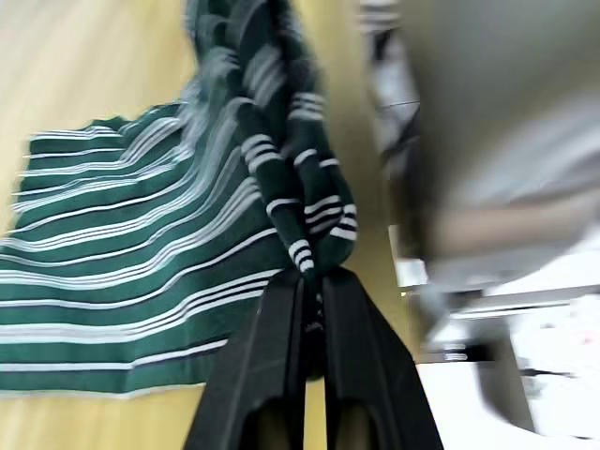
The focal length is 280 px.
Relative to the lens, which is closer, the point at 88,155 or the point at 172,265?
the point at 172,265

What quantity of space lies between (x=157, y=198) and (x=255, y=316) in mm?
159

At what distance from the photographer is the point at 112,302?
0.548 ft

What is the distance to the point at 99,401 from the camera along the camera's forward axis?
141 millimetres

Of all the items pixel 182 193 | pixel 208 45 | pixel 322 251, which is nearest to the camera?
pixel 322 251

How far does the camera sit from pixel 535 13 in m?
0.089

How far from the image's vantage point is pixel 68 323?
0.165m

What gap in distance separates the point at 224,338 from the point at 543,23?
168 millimetres

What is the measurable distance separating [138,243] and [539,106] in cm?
20.9

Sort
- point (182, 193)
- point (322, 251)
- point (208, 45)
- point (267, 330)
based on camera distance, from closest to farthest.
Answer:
point (267, 330) → point (322, 251) → point (208, 45) → point (182, 193)

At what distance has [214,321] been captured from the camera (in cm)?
13.8

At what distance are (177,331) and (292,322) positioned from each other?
103 mm

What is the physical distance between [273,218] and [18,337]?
0.180m

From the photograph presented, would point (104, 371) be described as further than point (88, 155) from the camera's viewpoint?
No

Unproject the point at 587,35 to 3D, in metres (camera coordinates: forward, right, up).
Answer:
(0.081, 0.084, 0.062)

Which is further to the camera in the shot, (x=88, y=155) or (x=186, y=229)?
(x=88, y=155)

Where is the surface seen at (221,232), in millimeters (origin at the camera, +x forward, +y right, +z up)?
(153, -45, 6)

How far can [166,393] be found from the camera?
0.134 meters

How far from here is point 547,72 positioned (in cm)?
9.2

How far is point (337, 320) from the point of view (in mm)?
66

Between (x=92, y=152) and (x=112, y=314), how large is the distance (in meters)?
0.140

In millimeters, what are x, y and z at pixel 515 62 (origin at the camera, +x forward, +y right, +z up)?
(99, 74, 64)

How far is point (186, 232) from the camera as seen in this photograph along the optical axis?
6.59 inches
